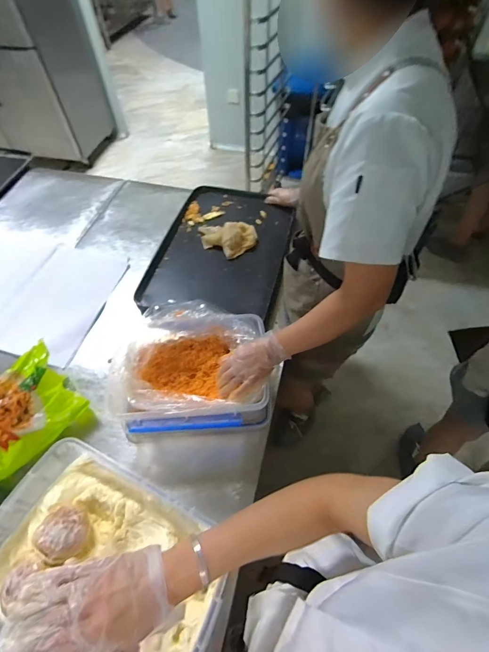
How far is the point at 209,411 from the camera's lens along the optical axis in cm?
69.9

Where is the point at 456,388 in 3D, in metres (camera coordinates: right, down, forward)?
(0.706, 0.209, 1.100)

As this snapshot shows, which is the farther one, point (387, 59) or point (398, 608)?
point (387, 59)

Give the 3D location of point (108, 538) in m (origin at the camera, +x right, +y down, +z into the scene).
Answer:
(-0.248, 0.387, 0.603)

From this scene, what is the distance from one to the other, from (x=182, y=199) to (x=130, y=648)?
1.214 metres

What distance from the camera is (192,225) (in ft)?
3.771

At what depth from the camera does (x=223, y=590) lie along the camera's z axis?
0.523 metres

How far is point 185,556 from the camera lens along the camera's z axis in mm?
403

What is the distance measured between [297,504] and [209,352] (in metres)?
0.472

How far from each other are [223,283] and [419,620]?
906mm

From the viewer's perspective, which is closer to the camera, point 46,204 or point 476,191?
point 46,204

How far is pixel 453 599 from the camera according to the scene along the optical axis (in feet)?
0.714

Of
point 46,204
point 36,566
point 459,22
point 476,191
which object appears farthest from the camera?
point 476,191

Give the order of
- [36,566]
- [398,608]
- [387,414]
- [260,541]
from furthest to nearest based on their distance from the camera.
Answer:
[387,414], [36,566], [260,541], [398,608]

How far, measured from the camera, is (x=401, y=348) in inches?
69.54

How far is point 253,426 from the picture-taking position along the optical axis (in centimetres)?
78.7

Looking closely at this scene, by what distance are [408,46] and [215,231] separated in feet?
2.350

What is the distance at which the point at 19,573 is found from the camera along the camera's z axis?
535 mm

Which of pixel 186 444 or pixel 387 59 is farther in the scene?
pixel 186 444

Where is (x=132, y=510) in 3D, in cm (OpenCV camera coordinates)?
(-21.4, 35.2, 62.9)

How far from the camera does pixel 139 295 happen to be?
38.27 inches

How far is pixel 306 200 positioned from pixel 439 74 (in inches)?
10.61

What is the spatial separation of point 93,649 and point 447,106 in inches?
31.70
